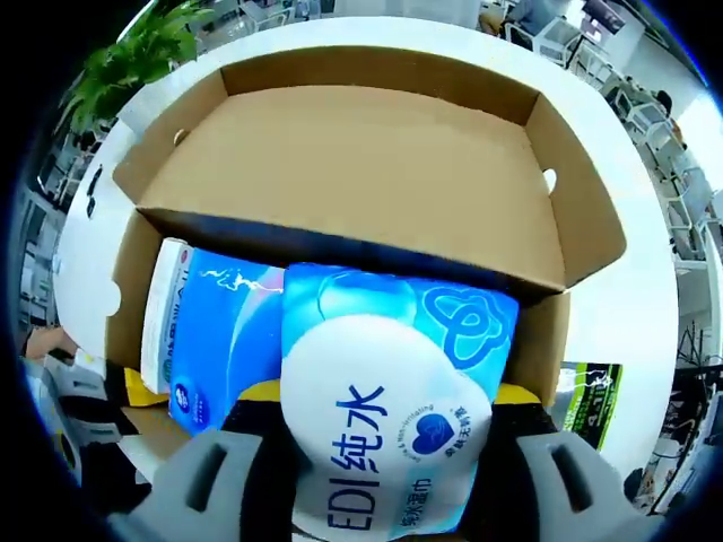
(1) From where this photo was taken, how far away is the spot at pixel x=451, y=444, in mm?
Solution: I'd estimate 68 mm.
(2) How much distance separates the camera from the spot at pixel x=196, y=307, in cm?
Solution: That's 11.9 cm.
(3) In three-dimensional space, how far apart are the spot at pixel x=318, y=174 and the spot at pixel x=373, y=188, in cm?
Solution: Around 2.9 cm, point to point.
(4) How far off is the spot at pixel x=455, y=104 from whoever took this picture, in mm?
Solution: The spot at pixel x=455, y=104 sits about 143 mm away.
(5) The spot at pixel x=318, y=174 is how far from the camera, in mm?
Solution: That's 106 mm.
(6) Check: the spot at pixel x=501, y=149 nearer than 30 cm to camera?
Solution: Yes
